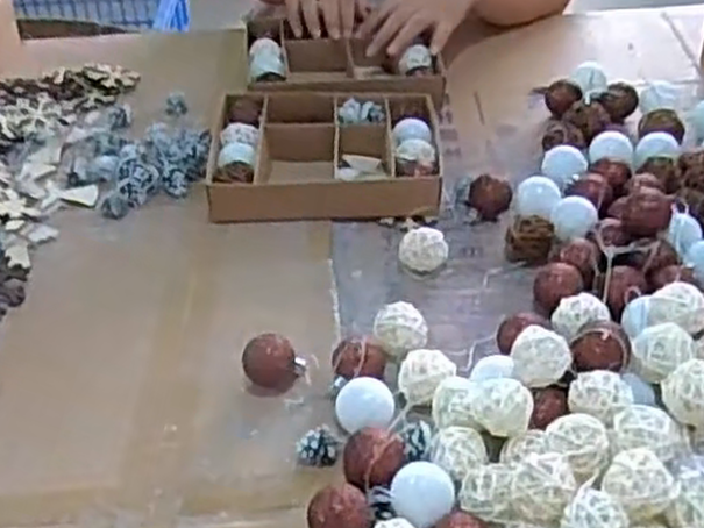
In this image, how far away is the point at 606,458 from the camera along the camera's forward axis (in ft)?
1.809

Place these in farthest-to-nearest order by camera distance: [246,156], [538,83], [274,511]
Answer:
[538,83]
[246,156]
[274,511]

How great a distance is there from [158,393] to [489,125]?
0.455 m

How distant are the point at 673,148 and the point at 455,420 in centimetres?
38.3

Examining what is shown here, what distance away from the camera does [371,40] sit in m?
0.995

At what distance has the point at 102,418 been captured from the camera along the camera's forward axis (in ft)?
2.133

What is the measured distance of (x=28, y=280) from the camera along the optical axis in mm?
760

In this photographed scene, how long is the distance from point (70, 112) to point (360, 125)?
316mm

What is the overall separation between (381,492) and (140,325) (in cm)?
25.7

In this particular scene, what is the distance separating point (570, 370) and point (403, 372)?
0.368ft

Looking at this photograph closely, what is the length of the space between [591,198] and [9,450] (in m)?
0.498

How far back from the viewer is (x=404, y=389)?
0.636 m

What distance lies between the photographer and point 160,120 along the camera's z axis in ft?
3.103

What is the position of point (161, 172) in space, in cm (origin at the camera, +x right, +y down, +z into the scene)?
(-17.9, -8.6, 86.4)

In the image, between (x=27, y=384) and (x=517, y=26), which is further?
(x=517, y=26)

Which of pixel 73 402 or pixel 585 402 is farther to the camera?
pixel 73 402

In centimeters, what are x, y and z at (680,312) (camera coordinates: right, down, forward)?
(22.3, 3.3, 63.7)

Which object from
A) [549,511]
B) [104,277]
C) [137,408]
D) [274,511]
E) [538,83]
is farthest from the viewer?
[538,83]

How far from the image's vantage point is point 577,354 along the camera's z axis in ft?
2.017

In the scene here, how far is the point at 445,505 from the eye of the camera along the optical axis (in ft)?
1.862

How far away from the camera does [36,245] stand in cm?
79.6

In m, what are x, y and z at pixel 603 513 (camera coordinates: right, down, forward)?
(0.137, 0.136, 0.511)
